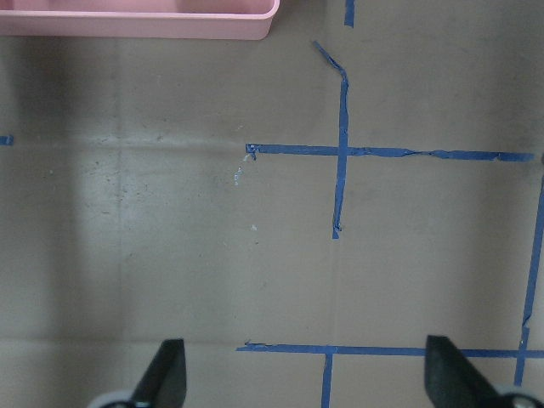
Depth of the spot at pixel (102, 245) from the viewer? -> 461 mm
Q: distance between the spot at pixel (54, 20) and the spot at pixel (3, 351)? -> 390 mm
The spot at pixel (475, 345) farther than the spot at pixel (54, 20) by? -> 135 mm
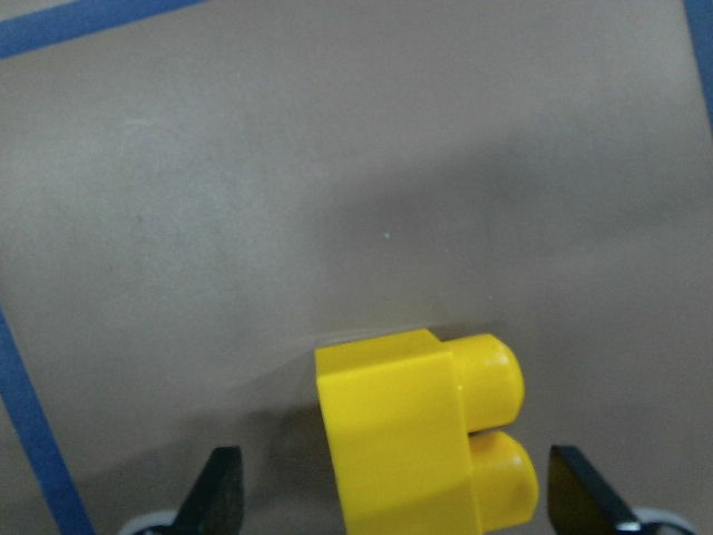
Depth of the spot at pixel (65, 35) from the viewer? -> 150 mm
Q: distance between the spot at pixel (363, 47) and the spot at pixel (653, 394)? -> 150 mm
